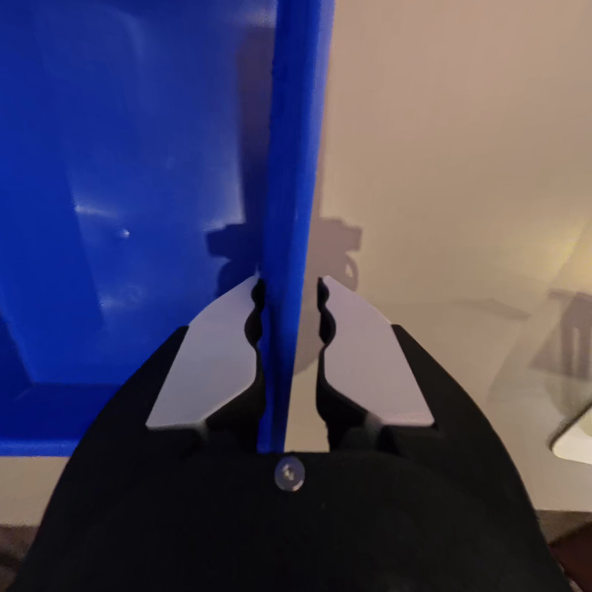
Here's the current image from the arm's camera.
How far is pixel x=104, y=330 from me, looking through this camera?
19.2 centimeters
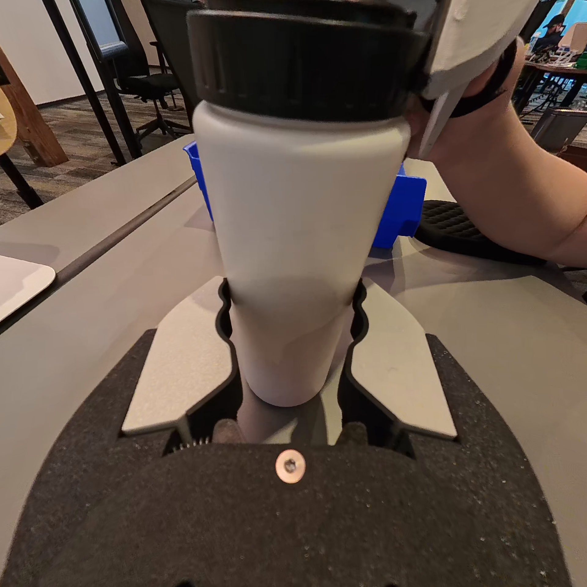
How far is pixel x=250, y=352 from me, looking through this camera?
14.0 centimeters
